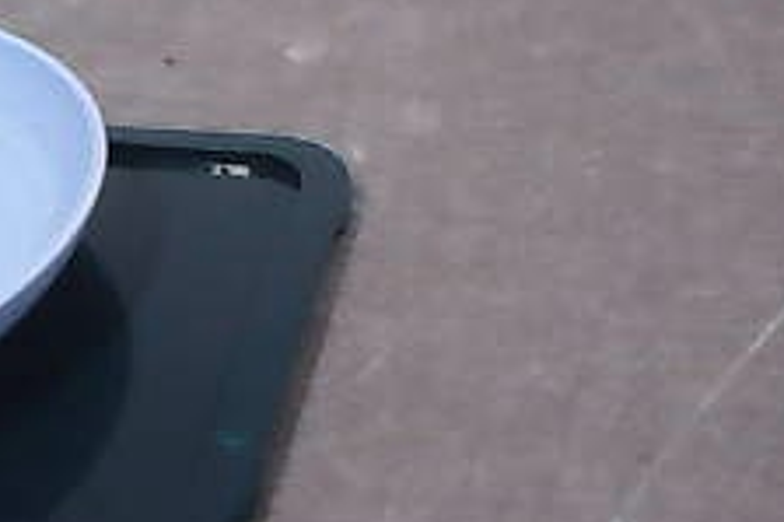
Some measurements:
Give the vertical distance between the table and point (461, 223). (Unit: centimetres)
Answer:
Relative to the table, the height of point (461, 223) is 0.0 centimetres.
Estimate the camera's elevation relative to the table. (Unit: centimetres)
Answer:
The camera is 21.0 centimetres above the table.
